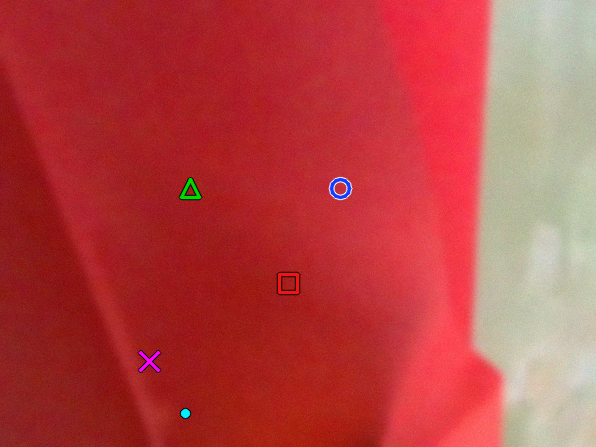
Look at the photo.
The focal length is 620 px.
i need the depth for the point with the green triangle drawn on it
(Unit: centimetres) Around 6.2cm.
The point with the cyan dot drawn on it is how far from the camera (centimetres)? Around 6.7cm.
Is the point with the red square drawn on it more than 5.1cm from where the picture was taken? Yes.
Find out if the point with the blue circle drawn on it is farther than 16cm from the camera No.
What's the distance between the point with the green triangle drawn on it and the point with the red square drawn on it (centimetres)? Around 1.6cm.
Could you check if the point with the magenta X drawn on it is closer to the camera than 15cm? Yes.
